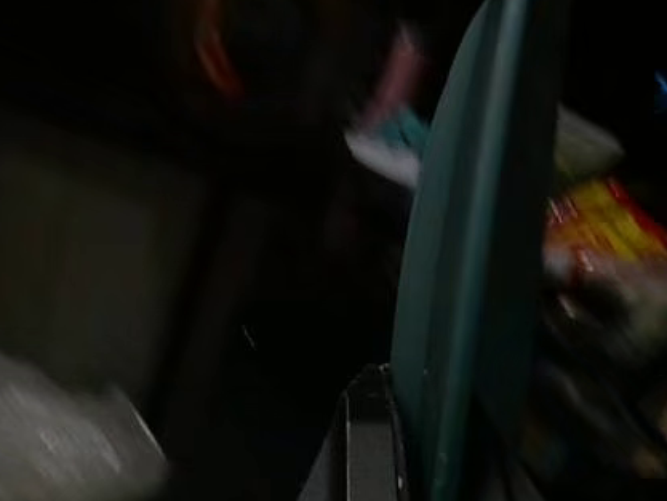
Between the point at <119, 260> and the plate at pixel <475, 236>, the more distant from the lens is the point at <119, 260>.
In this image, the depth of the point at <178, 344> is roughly 100.7 centimetres.
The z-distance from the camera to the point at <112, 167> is 90.0 centimetres.
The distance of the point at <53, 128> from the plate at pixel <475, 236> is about 91.1 centimetres.
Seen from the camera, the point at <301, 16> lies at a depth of 83.7 centimetres.
